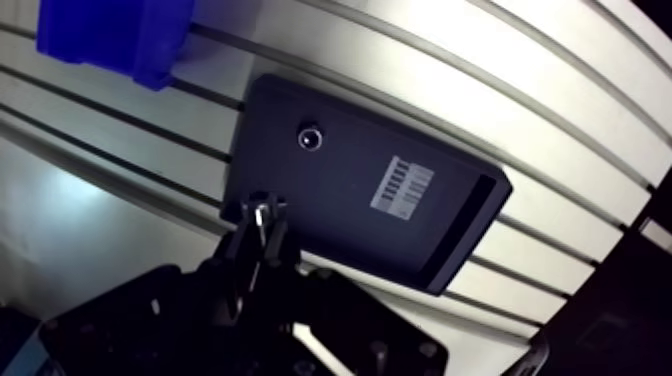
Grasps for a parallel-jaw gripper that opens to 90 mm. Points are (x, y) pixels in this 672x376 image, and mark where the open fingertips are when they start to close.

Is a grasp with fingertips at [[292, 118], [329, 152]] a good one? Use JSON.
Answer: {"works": true}

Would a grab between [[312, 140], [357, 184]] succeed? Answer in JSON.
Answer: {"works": false, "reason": "finger_hits_object"}

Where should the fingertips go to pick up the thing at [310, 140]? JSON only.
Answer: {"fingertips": [[288, 124], [335, 144]]}

